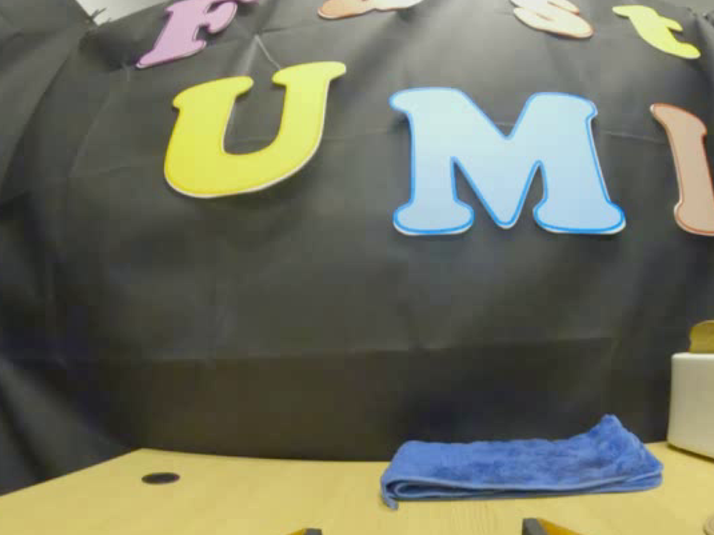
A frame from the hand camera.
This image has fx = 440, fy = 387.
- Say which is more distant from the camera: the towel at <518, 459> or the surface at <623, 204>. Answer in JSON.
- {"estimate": "surface at <623, 204>"}
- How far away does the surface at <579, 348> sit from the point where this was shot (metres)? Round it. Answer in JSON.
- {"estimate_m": 0.57}
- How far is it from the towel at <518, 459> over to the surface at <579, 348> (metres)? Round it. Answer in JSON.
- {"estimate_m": 0.23}
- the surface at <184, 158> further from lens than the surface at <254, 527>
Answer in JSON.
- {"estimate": true}
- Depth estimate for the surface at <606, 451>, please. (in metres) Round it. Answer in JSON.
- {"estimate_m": 0.40}
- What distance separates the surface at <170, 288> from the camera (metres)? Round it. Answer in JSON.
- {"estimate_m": 0.67}
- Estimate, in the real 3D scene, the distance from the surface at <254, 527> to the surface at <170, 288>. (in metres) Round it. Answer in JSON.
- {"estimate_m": 0.47}
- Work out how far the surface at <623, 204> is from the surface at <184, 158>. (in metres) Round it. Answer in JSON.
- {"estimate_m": 0.78}
